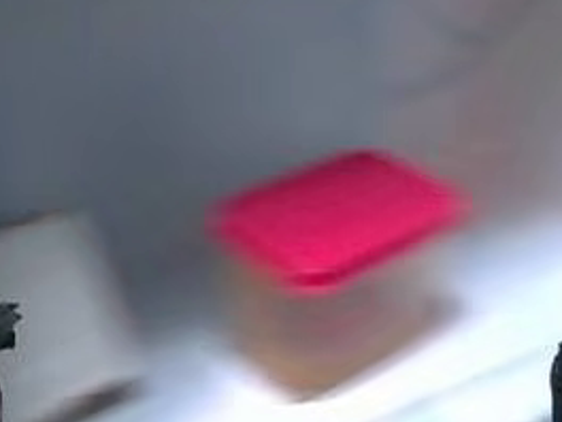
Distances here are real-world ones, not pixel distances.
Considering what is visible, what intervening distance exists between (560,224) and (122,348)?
22.8 centimetres

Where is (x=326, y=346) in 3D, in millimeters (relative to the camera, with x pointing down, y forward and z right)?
(54, 342, 18)

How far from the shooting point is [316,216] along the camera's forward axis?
339mm

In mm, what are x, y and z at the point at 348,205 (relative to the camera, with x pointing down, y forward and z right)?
(-2, 349, 26)

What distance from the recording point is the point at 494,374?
35.7cm

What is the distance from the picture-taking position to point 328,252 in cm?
32.1

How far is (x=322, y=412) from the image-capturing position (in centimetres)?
33.6

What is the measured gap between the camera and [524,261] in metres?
0.43

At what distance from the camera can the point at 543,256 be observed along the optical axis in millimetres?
431

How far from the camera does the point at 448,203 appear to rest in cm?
35.4

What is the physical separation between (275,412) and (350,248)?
7.1 cm

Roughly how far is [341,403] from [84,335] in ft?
0.34

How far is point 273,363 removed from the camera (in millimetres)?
340

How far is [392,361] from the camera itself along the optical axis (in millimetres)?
363

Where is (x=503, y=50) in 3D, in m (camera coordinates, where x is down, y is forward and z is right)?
(-0.080, 0.453, 0.111)
